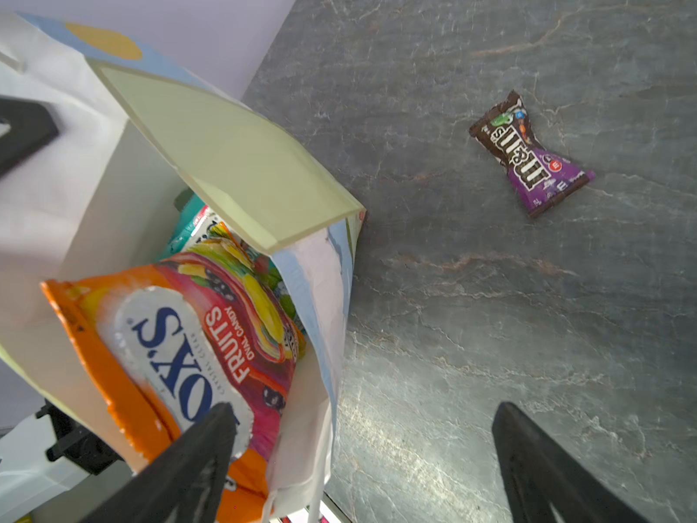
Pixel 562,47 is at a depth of 12.6 inches.
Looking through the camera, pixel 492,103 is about 13.4 inches away.
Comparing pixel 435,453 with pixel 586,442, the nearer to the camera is pixel 586,442.
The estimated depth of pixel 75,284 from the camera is 5.2 inches.
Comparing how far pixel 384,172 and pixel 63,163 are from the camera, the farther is pixel 384,172.
